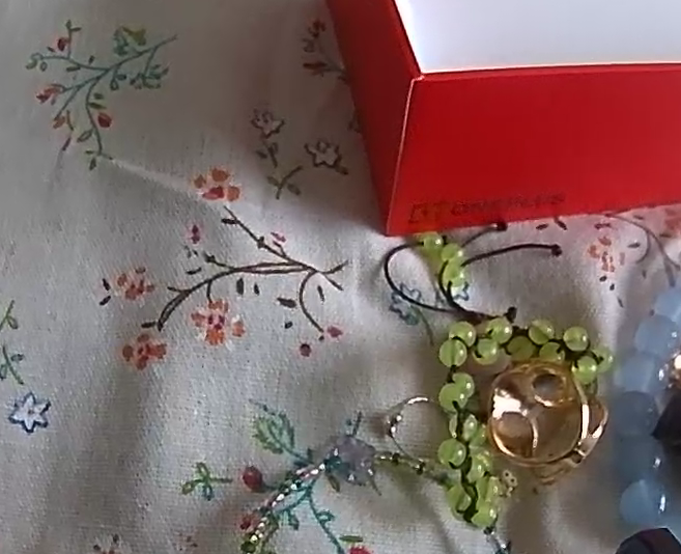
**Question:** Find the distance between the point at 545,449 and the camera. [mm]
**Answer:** The z-distance from the camera to the point at 545,449 is 170 mm.

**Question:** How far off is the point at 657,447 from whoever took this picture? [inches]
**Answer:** The point at 657,447 sits 6.6 in from the camera.

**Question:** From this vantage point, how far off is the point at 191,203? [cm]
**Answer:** In this image, the depth of the point at 191,203 is roughly 19.1 cm.

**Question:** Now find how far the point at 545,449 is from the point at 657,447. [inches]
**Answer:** Taking depth into account, the point at 657,447 and the point at 545,449 are 1.1 in apart.

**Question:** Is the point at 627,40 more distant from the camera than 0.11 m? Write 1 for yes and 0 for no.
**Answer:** 1

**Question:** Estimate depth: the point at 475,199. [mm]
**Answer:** The camera sees the point at 475,199 at a depth of 187 mm.

